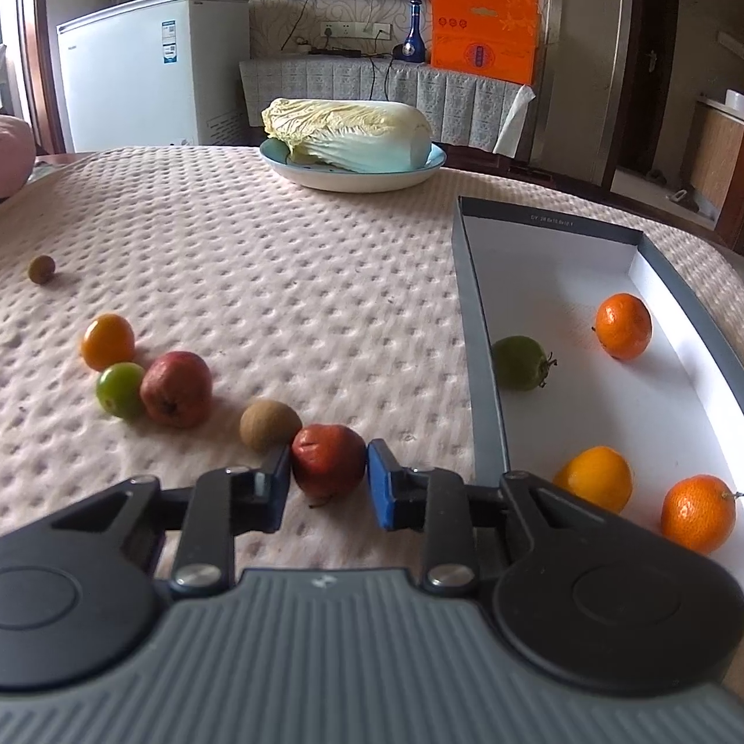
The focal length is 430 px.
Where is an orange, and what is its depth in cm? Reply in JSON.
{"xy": [107, 342], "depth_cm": 21.0}
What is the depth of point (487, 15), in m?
1.159
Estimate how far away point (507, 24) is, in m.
1.147
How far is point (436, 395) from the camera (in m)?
0.212
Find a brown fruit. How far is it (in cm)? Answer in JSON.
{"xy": [270, 425], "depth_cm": 17.3}
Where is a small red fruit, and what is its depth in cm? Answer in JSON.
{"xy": [328, 460], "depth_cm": 13.4}
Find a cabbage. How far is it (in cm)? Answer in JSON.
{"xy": [349, 133], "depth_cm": 40.0}
